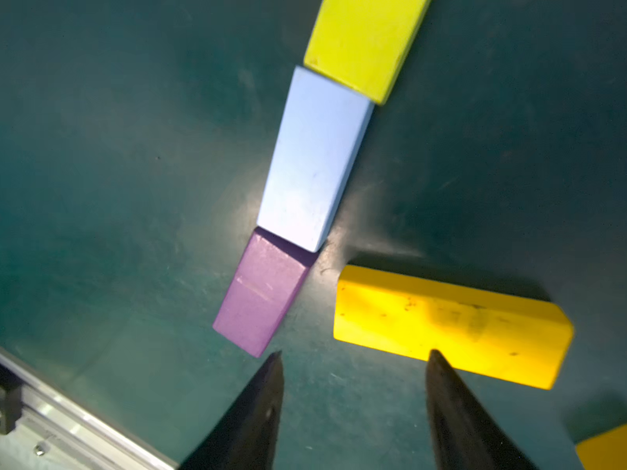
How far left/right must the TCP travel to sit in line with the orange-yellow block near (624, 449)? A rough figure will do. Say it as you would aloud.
Right: twelve centimetres.
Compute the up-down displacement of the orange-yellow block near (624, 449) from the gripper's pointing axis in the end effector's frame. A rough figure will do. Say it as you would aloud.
Down: four centimetres.
